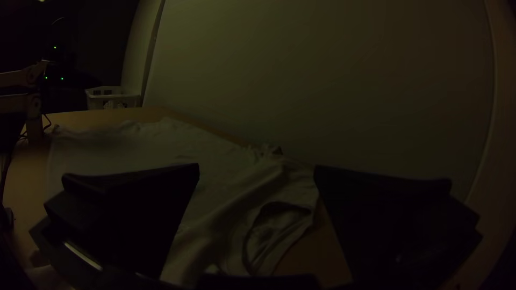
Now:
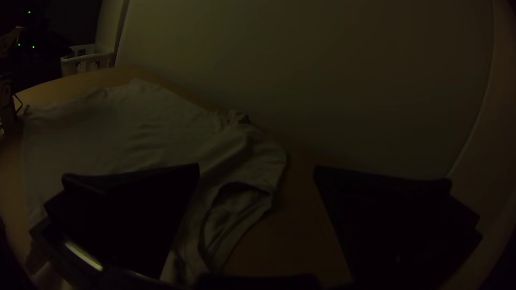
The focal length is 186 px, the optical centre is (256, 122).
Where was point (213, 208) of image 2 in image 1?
[255, 226]
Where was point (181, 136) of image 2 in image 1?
[217, 166]
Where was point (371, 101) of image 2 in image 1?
[393, 119]
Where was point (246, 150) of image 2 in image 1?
[282, 176]
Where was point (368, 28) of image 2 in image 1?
[379, 50]
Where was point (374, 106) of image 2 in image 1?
[397, 123]
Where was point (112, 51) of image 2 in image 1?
[139, 94]
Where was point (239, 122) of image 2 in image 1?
[273, 153]
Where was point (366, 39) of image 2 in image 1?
[380, 61]
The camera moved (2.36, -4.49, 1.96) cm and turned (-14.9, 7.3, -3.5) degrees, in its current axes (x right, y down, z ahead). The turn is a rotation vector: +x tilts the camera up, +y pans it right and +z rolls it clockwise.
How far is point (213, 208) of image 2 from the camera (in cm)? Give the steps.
In image 1: (255, 226)
Lens distortion: too large to triangulate
Depth ≈ 25.7 cm
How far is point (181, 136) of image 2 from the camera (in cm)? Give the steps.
In image 1: (217, 166)
Lens distortion: too large to triangulate
Depth ≈ 39.6 cm
